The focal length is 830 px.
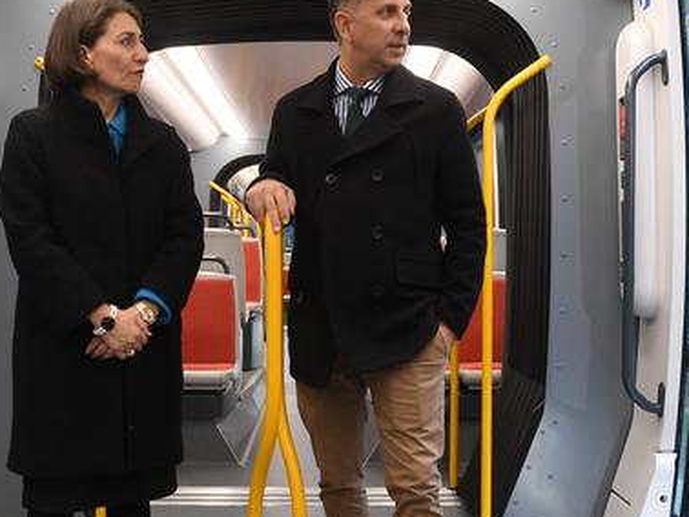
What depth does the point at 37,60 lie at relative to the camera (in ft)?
10.2

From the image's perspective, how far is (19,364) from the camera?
194cm

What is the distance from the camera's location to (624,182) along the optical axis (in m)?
2.98

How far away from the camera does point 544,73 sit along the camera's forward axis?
11.2ft

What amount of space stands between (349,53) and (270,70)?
15.7ft

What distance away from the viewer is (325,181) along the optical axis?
2.18 m

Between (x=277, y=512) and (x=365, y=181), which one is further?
(x=277, y=512)

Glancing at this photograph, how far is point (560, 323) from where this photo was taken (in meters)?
3.35

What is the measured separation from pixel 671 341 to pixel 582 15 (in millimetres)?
1283

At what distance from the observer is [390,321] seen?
6.91ft

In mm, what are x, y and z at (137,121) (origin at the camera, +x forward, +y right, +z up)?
(2103, -529, 352)

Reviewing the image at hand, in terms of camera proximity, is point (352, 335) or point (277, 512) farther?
point (277, 512)

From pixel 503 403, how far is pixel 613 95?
136cm

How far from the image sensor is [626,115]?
2.93m

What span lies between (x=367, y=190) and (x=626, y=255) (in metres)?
1.18

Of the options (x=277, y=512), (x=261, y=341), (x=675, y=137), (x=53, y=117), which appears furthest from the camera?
(x=261, y=341)

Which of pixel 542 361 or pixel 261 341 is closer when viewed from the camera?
pixel 542 361

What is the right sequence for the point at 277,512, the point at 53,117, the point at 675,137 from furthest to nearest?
the point at 277,512 → the point at 675,137 → the point at 53,117

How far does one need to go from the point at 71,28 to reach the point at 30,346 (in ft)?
2.54

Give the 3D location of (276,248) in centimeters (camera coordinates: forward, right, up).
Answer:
(210, -17, 2)

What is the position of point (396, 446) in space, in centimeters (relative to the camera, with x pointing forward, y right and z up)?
(211, 13, -48)

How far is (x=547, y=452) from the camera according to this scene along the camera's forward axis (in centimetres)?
335

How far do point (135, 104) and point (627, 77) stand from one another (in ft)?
5.81
